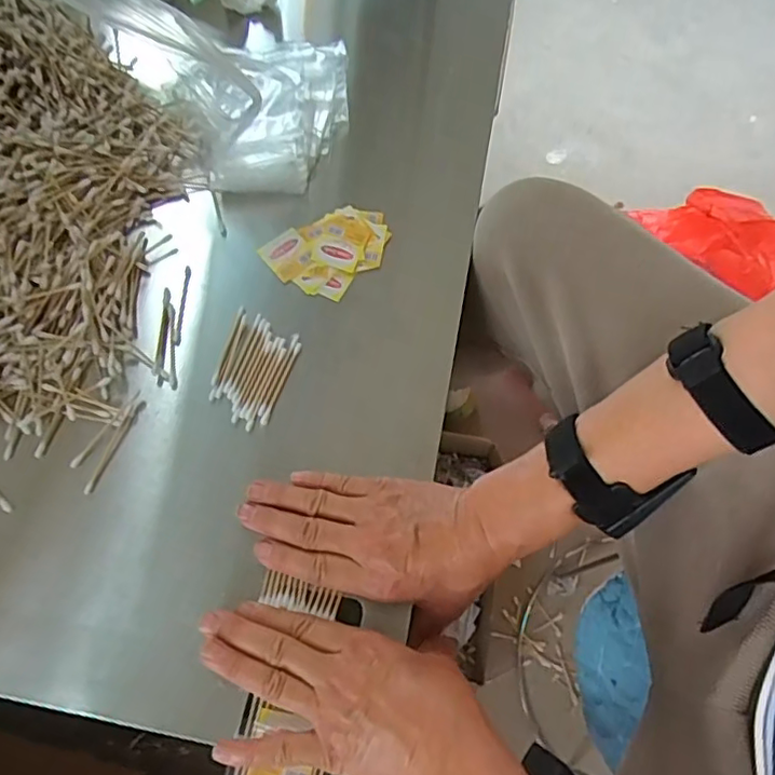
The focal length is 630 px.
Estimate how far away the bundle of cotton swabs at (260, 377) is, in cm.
49.5
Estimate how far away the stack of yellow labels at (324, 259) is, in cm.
54.1
